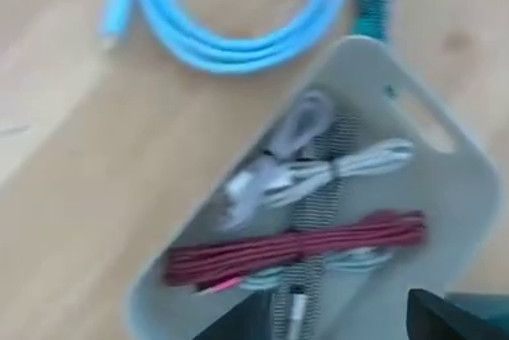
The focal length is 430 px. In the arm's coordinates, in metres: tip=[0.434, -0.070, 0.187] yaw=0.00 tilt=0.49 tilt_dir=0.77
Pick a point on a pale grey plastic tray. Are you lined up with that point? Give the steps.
Pale grey plastic tray: pixel (447, 183)
Spot straight below the gripper: (224, 257)
Offset right in the image ≈ 0.150 m
Offset up in the image ≈ 0.047 m
Image right, in the arm's axes = (cos(yaw), sin(yaw)) = (cos(0.00), sin(0.00)) = (1.000, 0.000)
Image up, in the arm's axes = (-sin(yaw), cos(yaw)) = (0.000, 1.000)
Move = offset right × image right + offset up × image up = 0.150 × (1.000, 0.000) + 0.047 × (0.000, 1.000) = (0.150, 0.047) m
New position = tip + move = (0.434, -0.070) + (0.150, 0.047) = (0.584, -0.023) m
Distance to move = √(0.150² + 0.047²) = 0.157 m
Lined up (within 0.02 m)? 0.157 ≥ 0.02, so no
